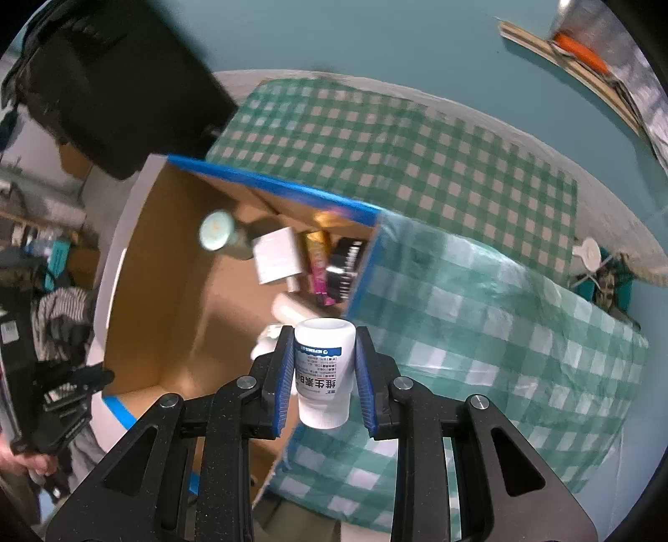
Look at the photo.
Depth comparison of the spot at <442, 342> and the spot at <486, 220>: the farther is the spot at <486, 220>.
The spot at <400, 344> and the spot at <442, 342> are 0.044 metres apart.
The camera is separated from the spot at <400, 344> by 0.243 metres.
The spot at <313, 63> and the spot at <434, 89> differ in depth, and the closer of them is the spot at <434, 89>.
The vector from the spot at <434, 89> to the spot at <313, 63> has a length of 0.382 metres.
